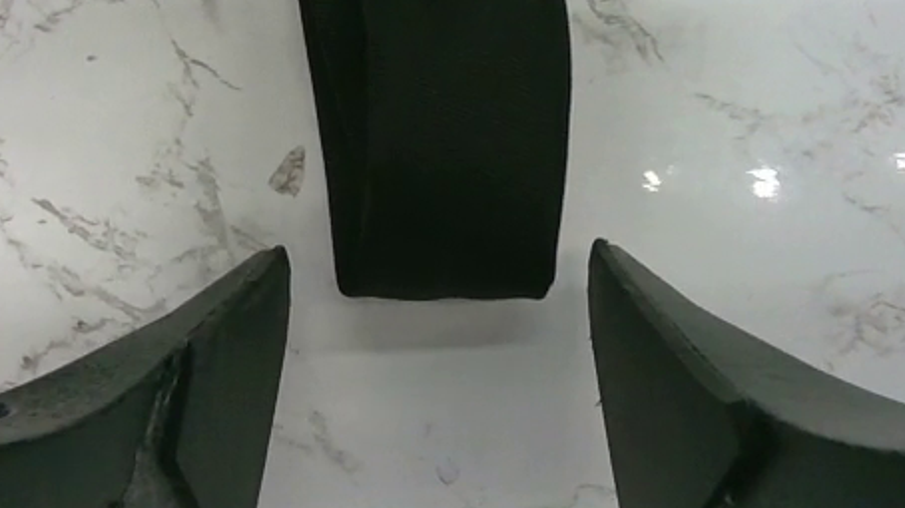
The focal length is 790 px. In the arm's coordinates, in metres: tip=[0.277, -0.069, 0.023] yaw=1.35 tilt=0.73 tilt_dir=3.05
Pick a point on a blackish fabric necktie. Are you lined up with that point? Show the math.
Blackish fabric necktie: at (431, 14)
Spot straight below the gripper: (437, 264)
Offset right in the picture: about -0.001 m
Offset up in the picture: about 0.047 m
Picture right, in the arm's axes = (cos(yaw), sin(yaw)) = (cos(1.35), sin(1.35)) = (0.219, 0.976)
Picture up, in the arm's axes = (-sin(yaw), cos(yaw)) = (-0.976, 0.219)
Move = offset right * picture right + offset up * picture up = -0.001 * (0.219, 0.976) + 0.047 * (-0.976, 0.219) = (-0.046, 0.009) m
New position = tip + move = (0.277, -0.069) + (-0.046, 0.009) = (0.231, -0.060) m
Distance to move = sqrt((-0.046)^2 + 0.009^2) = 0.047 m
Lined up (within 0.02 m)? 0.047 >= 0.02, so no
